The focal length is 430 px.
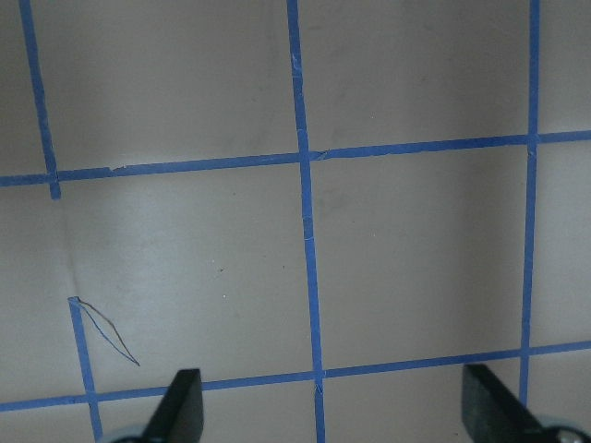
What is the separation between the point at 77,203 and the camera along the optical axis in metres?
0.42

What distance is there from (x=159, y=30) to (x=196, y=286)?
25.1cm

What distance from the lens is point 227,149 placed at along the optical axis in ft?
1.39

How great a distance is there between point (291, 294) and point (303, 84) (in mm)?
215

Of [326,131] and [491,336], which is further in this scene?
[491,336]

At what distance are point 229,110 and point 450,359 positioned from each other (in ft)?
1.19

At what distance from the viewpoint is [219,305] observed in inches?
17.83

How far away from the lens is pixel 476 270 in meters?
0.47

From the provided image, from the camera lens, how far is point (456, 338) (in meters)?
0.48

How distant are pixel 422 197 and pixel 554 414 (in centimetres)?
31.7

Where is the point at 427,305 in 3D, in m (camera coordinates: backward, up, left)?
(-0.470, -0.091, -0.142)

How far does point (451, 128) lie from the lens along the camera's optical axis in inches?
17.11

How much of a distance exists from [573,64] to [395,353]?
0.35 m

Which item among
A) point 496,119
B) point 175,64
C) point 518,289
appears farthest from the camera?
point 518,289

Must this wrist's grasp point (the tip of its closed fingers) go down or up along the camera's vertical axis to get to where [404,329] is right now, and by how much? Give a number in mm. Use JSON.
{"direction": "down", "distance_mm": 61}

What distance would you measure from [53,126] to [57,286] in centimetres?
16.0

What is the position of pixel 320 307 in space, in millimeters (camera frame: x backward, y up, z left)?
(-461, -93, -25)

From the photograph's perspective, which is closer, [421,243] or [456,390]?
[421,243]

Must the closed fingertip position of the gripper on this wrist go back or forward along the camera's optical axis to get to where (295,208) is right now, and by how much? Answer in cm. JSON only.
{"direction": "forward", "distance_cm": 27.9}

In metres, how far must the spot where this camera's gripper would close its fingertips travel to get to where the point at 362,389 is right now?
0.35

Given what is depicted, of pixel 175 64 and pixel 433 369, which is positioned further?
pixel 433 369

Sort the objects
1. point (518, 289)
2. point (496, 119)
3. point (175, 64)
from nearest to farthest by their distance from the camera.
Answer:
point (175, 64)
point (496, 119)
point (518, 289)

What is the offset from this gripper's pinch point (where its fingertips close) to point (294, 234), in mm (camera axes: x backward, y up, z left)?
(-284, 44, 15)

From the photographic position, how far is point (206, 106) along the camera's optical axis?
0.41 metres

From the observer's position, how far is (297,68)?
41.3cm

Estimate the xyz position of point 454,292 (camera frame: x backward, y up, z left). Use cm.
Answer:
(-46.9, -7.7, -17.2)

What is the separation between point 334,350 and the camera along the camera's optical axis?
0.47 meters
